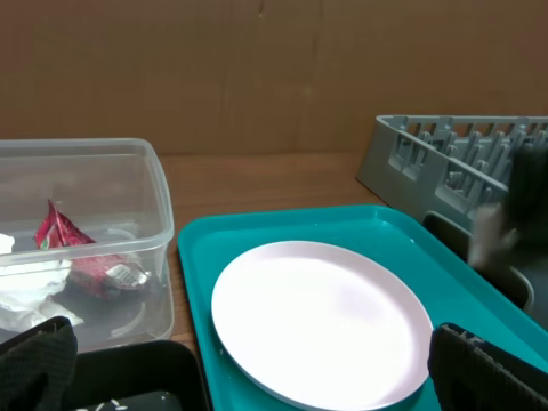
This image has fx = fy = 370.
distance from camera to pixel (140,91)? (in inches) Around 21.2 in.
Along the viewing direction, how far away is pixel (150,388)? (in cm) I'd say 24.7 cm.
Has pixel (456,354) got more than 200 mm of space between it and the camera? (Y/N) N
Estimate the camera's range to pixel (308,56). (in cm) About 60.2 cm.
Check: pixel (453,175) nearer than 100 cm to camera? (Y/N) Y
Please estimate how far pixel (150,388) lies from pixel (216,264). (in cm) About 14.8 cm, straight-line.
